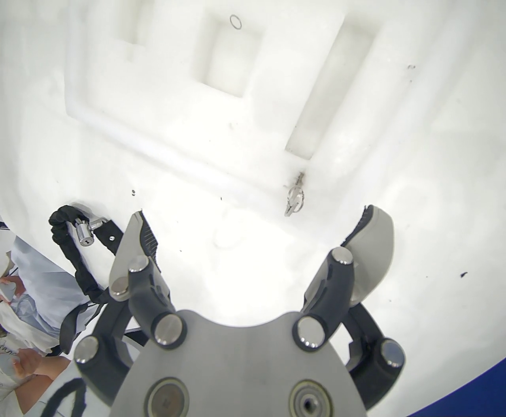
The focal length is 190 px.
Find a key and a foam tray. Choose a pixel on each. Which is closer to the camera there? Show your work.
Key: pixel (295, 196), depth ≈ 16.1 cm
Foam tray: pixel (276, 79), depth ≈ 13.9 cm
Depths: 13.9 < 16.1
Answer: foam tray
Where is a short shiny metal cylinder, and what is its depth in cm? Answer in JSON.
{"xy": [84, 233], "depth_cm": 27.8}
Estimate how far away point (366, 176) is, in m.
0.170
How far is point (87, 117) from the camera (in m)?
0.189
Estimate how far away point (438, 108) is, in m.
0.136
